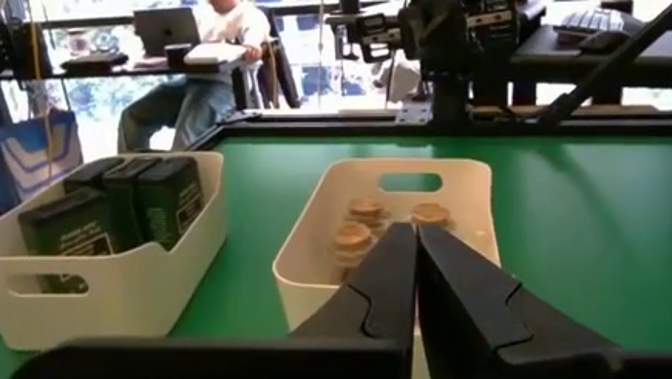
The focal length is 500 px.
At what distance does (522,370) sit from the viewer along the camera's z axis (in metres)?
0.051

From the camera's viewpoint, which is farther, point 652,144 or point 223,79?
point 223,79

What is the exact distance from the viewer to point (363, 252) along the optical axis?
0.363 meters

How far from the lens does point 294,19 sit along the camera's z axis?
120.50 inches

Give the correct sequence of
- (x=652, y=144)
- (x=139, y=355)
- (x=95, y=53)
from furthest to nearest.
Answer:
(x=95, y=53) → (x=652, y=144) → (x=139, y=355)

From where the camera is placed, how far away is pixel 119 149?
2985 millimetres

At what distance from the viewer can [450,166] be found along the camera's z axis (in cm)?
43.6

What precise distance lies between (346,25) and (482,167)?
0.291 metres

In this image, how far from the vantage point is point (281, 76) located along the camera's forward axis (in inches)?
124.31

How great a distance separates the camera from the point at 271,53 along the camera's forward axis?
2.970 m

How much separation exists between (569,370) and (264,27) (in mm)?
2919

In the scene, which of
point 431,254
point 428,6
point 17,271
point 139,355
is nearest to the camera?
point 139,355

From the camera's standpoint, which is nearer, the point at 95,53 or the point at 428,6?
the point at 428,6

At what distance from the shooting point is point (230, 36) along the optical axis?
2.684 m

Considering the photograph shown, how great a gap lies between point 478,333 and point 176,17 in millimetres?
2612

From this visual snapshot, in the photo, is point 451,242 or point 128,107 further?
point 128,107

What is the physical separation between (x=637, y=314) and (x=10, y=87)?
3.488 m

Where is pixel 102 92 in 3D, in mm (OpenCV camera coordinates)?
(-1526, -641, 3289)

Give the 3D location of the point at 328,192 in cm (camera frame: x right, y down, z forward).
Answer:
(-0.6, 0.2, 43.4)

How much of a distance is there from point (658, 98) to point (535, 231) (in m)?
0.561

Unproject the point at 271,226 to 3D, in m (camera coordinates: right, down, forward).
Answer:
(-0.068, 0.038, 0.533)

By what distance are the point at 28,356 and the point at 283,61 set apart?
112.94 inches

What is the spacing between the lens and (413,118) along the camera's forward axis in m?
0.781
